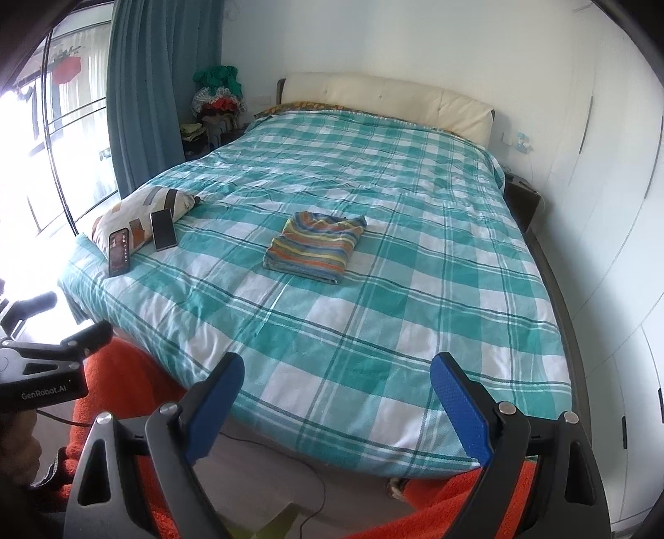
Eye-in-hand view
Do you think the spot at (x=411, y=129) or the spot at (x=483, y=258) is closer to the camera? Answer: The spot at (x=483, y=258).
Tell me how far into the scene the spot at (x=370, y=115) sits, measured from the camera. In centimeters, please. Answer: 144.2 centimetres.
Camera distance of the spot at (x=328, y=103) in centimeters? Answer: 153.2 centimetres.
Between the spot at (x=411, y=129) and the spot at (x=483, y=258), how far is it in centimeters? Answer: 122.7 centimetres.
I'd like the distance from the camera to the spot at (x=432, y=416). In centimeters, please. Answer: 33.5 centimetres.
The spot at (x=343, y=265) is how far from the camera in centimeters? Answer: 56.6 centimetres.
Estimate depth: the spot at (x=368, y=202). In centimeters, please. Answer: 82.6 centimetres.
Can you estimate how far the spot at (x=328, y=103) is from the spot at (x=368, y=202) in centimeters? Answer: 128.3 centimetres.
